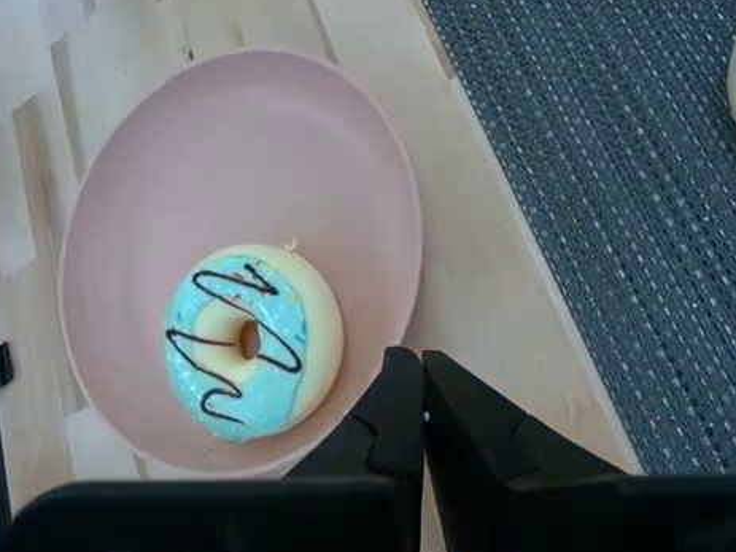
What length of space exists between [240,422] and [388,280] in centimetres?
8.2

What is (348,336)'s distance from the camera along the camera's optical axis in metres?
0.220

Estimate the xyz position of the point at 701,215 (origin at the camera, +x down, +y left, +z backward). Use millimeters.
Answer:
(-22, -120, -186)

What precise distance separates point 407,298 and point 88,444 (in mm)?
199

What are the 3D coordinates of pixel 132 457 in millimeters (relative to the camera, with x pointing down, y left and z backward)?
(93, 120, -264)

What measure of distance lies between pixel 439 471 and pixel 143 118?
24.7 centimetres

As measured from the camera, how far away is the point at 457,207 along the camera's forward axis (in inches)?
8.71

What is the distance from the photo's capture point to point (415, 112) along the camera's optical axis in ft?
0.772

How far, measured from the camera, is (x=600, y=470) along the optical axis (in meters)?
0.060

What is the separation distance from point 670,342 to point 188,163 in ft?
0.771

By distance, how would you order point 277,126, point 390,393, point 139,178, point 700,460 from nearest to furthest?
point 390,393
point 700,460
point 277,126
point 139,178

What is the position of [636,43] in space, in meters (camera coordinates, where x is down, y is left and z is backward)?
(-0.091, -0.106, -0.204)

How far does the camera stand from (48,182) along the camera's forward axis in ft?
1.057

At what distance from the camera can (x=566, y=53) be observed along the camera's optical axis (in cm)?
21.4

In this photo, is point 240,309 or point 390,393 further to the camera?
point 240,309

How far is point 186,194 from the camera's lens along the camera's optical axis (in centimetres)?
27.2

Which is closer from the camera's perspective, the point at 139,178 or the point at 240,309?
the point at 240,309

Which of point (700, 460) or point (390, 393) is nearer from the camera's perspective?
point (390, 393)

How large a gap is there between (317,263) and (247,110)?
88 mm

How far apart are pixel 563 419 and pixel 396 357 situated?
0.118m

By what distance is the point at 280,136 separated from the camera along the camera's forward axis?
0.252 metres

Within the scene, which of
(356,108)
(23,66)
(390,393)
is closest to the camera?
(390,393)

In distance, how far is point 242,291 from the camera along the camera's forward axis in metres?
0.212
